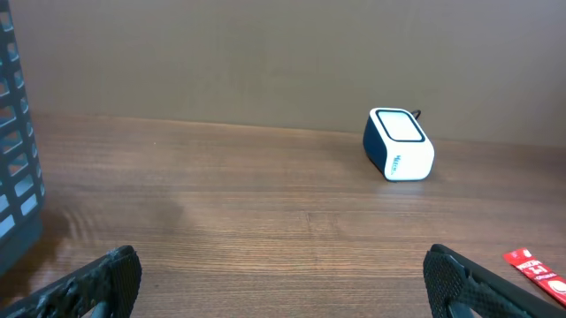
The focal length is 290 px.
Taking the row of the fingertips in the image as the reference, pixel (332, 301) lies below it.
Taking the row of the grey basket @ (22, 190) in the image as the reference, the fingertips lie below it.
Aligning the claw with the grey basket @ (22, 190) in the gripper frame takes 0.239 metres left and 0.068 metres down.
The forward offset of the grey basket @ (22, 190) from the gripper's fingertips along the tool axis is 0.150 metres.
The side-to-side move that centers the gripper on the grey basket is 0.239 metres left.
